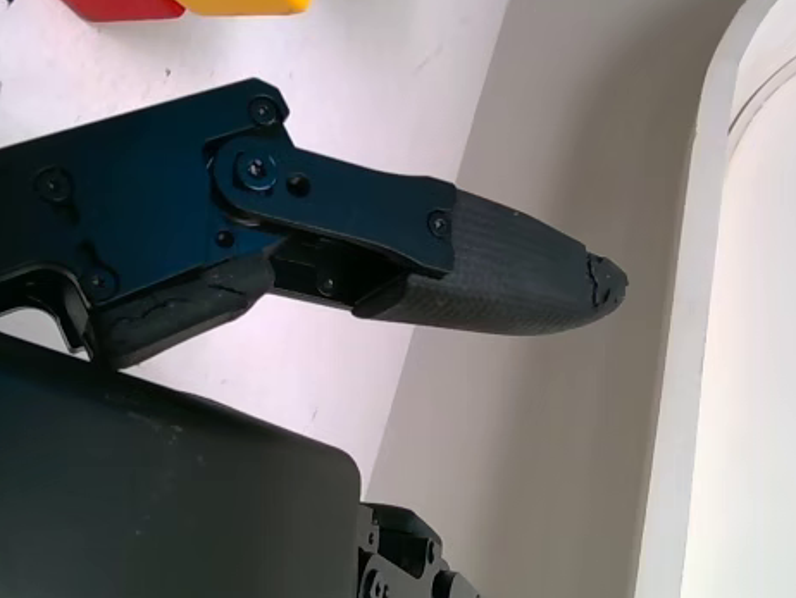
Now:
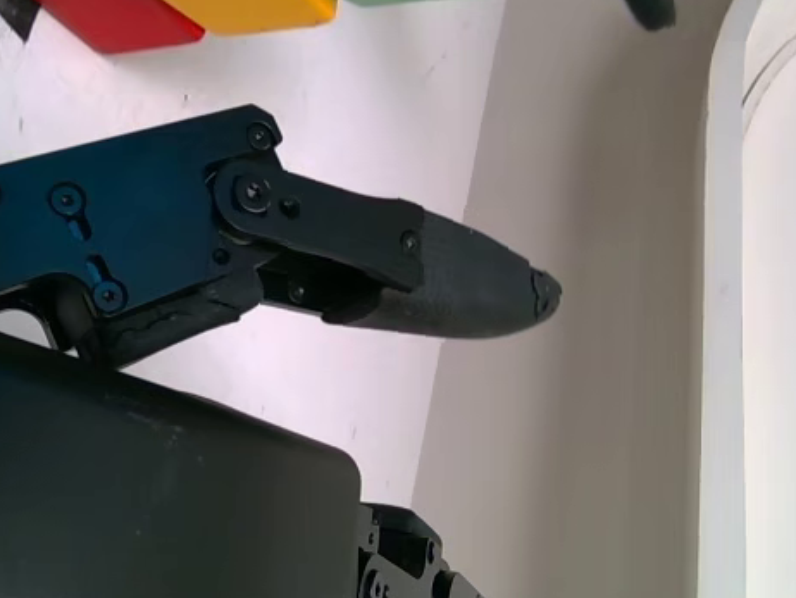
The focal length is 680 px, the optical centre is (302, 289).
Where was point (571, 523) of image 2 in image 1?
[521, 516]
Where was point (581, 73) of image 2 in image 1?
[579, 78]
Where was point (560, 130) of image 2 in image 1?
[553, 133]
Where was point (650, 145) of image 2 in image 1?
[638, 156]
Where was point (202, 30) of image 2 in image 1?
[182, 8]
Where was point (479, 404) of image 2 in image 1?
[445, 394]
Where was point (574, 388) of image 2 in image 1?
[538, 387]
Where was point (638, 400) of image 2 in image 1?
[598, 404]
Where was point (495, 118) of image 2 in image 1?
[490, 114]
